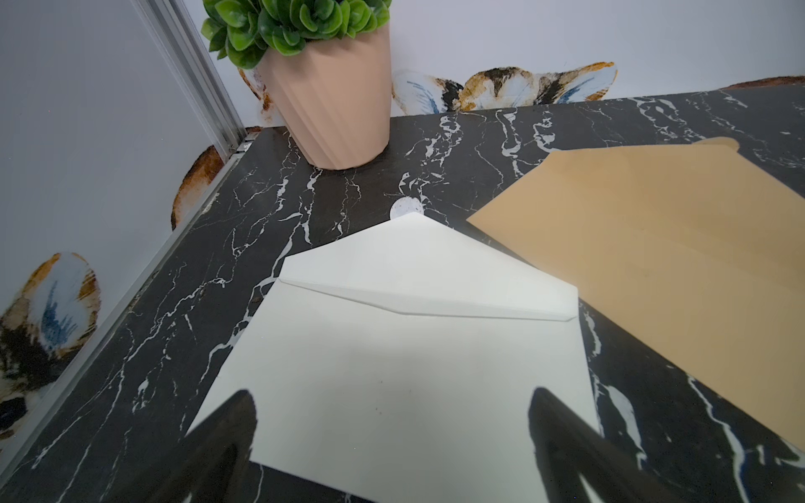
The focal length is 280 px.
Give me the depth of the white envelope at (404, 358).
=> 17.4 centimetres
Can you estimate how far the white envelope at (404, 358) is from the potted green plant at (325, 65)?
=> 21.8 centimetres
